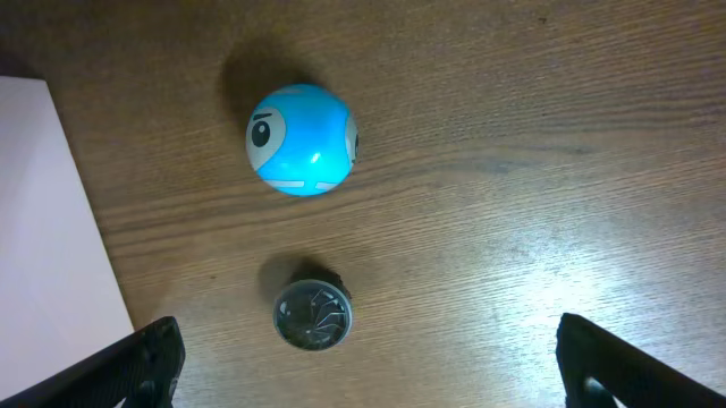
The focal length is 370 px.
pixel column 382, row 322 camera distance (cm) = 26.6
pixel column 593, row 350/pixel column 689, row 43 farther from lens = pixel column 689, row 43
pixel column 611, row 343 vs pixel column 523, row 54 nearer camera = pixel column 611, row 343
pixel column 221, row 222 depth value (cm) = 24.9
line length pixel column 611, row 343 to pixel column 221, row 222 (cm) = 22.8
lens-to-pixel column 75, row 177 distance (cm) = 24.2
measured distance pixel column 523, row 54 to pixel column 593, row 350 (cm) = 19.5
